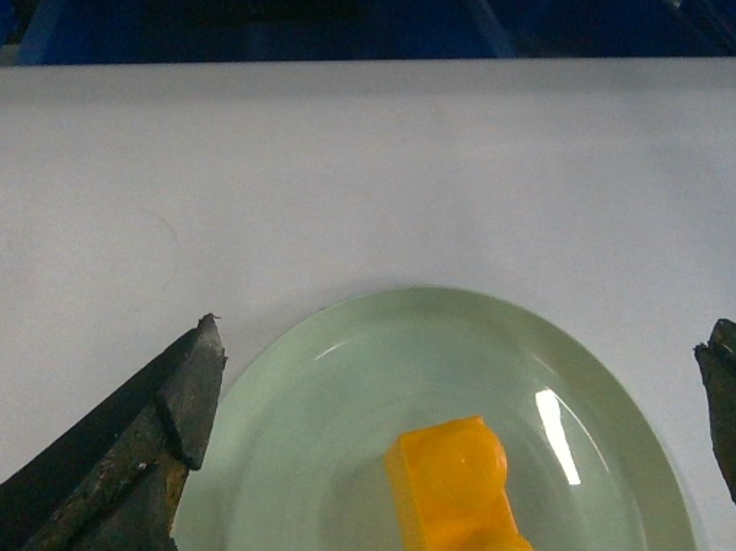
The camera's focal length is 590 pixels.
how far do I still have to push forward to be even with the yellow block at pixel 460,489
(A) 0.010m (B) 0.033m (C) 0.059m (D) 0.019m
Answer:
(B) 0.033m
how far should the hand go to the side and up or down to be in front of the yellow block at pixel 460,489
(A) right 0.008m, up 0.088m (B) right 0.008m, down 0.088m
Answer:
(B) right 0.008m, down 0.088m
